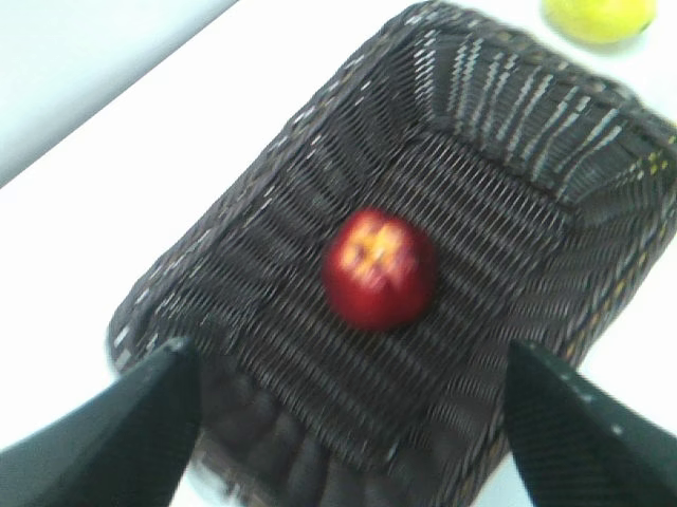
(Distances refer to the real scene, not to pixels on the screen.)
est. distance the spot at pixel column 323, row 77 to the spot at pixel column 645, row 299 - 0.288m
the spot at pixel column 276, row 349 ↔ the spot at pixel column 41, row 489 distance - 0.292m
distance from camera to the spot at pixel column 580, row 476 - 0.085m
camera proximity the spot at pixel column 41, row 489 vs the spot at pixel column 86, row 195 - the spot at pixel column 41, row 489
est. distance the spot at pixel column 639, row 417 to the spot at pixel column 580, row 476 - 0.014m
farther one between the spot at pixel column 639, row 417 and the spot at pixel column 323, row 77 - the spot at pixel column 323, row 77
distance camera to the spot at pixel column 276, row 349 - 0.353m
the spot at pixel column 645, row 299 depth estimate - 0.362m
